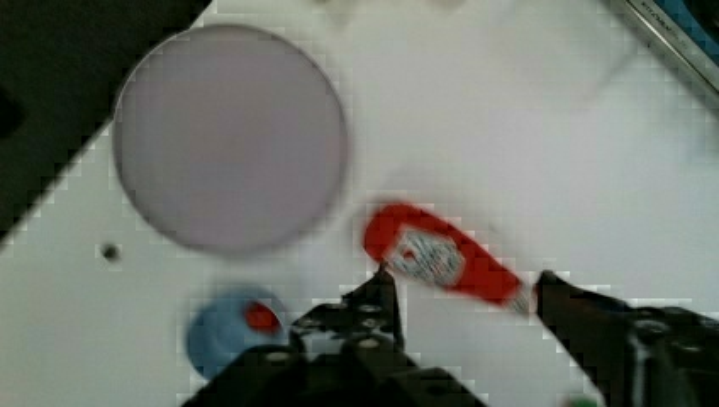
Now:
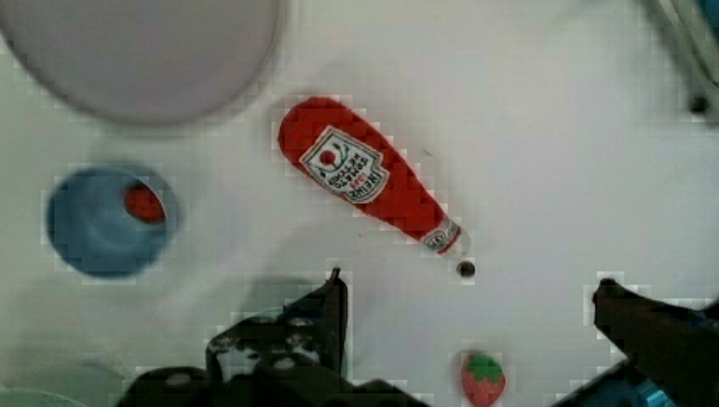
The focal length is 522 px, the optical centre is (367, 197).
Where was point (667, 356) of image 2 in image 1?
on the gripper
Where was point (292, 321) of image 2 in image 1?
on the gripper
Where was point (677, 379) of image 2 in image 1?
on the gripper
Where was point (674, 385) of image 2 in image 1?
on the gripper
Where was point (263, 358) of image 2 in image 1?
on the gripper
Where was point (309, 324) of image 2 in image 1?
on the gripper
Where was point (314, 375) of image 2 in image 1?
on the gripper
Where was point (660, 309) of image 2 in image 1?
on the gripper
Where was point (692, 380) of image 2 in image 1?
on the gripper
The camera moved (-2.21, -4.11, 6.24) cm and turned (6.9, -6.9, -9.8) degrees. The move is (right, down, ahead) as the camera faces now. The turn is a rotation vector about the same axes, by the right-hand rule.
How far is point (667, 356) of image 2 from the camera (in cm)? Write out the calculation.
In image 1: it moves with the camera, so can't triangulate
Depth ≈ 13.3 cm
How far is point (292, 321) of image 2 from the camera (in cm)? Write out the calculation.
In image 1: it moves with the camera, so can't triangulate
Depth ≈ 12.2 cm
